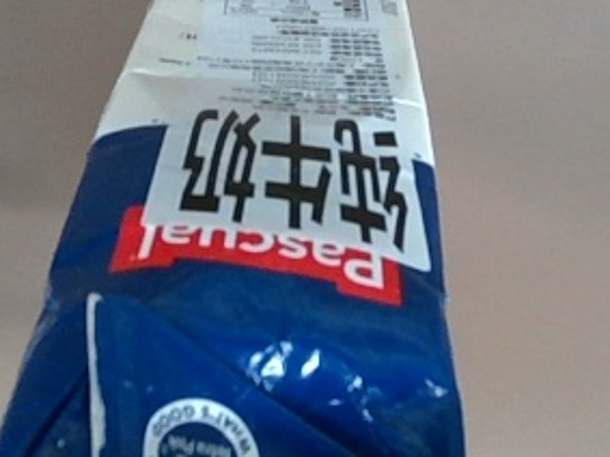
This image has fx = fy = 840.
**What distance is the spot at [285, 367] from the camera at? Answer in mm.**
Somewhere near 112 mm.

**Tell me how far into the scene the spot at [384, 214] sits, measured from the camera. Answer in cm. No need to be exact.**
Around 15 cm.

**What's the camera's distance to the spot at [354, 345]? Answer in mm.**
Looks like 116 mm.

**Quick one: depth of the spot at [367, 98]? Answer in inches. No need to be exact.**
Around 7 in.

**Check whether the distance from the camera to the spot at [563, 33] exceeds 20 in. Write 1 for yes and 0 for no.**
0

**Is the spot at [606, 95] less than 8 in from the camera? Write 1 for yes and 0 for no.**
0

